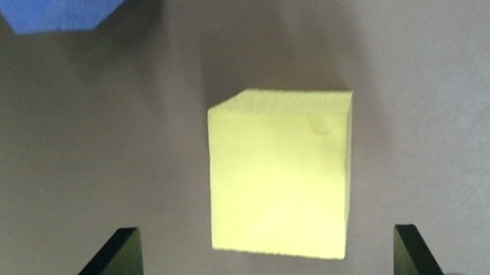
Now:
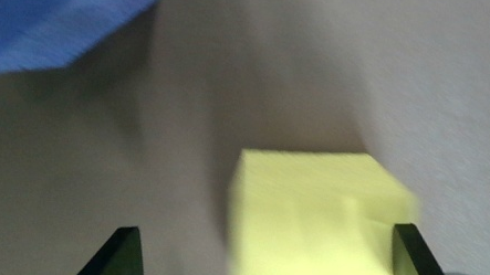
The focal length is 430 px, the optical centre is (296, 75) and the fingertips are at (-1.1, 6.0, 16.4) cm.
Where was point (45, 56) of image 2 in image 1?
[75, 18]
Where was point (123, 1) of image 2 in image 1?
out of view
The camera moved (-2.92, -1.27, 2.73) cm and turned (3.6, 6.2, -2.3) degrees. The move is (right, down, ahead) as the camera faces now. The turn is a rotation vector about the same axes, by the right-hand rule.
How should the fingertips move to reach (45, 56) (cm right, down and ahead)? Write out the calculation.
Match in image 1: (75, 18)
Lens distortion: small
With the camera's turn undone = (75, 18) rotated by (-3.6, -6.2, 2.3) degrees = (17, 32)
Disparity in x = 17 - 45 = -28 px
Pixels from centre = 17 - 296 = -279 px
Depth = (focal length * move right - pixels from centre * move ahead) / disparity = (430 * (-2.92) - (-279) * 2.73) / (-28) = (-1255.6 - (-761.67)) / (-28) = -493.93 / (-28) = 17.6 cm
Right of the camera = (x - centre x) * depth / focal length = (45 - 296) * 17.6 / 430 = -10.3 cm
Down from the camera = (y - centre y) * depth / focal length = (56 - 75) * 17.6 / 430 = -0.8 cm
From the fingertips = (right, down, depth) - fingertips = (-10.3, -0.8, 17.6) - (-1.1, 6.0, 16.4) = (-9.2, -6.8, 1.2) cm
Between the fingers? no
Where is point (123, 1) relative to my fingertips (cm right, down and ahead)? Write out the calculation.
Match in image 1: out of view, so can't triangulate
Depth by eye: about 17.8 cm
Right of the camera = (x - centre x) * depth / focal length = (123 - 296) * 17.8 / 430 = -7.2 cm
Down from the camera = (y - centre y) * depth / focal length = (1 - 75) * 17.8 / 430 = -3.1 cm
From the fingertips = (right, down, depth) - fingertips = (-7.2, -3.1, 17.8) - (-1.1, 6.0, 16.4) = (-6.1, -9.1, 1.4) cm
Between the fingers? no
